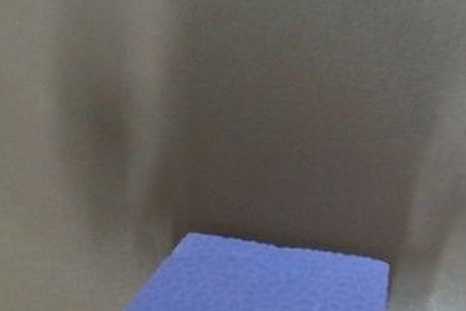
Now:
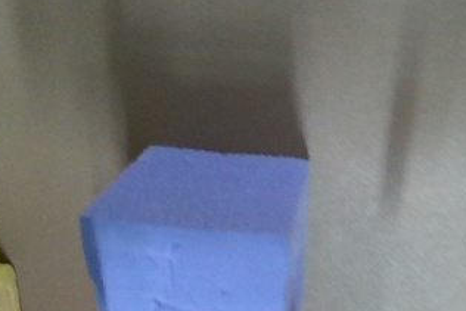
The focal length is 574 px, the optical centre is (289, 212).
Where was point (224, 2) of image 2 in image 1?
[255, 229]
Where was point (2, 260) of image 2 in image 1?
out of view
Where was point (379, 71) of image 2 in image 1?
out of view
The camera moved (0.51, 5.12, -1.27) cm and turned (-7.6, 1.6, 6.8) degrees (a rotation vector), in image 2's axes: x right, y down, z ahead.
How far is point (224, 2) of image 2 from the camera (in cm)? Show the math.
Same point in image 1: (255, 229)
Lens distortion: small
Without the rotation = (255, 229) rotated by (7.6, -1.6, -6.8) degrees = (236, 158)
Parallax in y = 158 - 2 = 156 px
Pixels from centre = 158 - 212 = -54 px
Depth = (focal length * move down - pixels from centre * move ahead) / parallax = (574 * 5.12 - (-54) * (-1.27)) / 156 = (2938.88 - 68.58) / 156 = 2870.3 / 156 = 18.4 cm
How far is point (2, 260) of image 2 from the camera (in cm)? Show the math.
Same point in image 1: out of view, so can't triangulate
Depth by eye ≈ 23.9 cm
